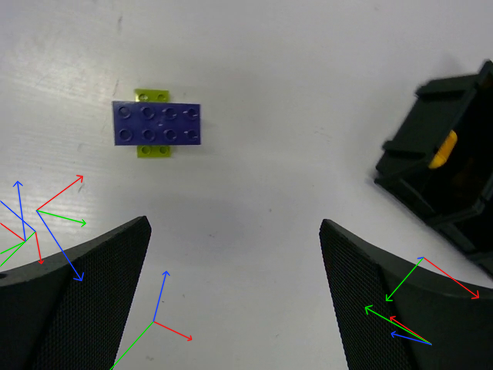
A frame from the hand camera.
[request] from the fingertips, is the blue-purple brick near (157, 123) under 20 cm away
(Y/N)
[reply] Y.
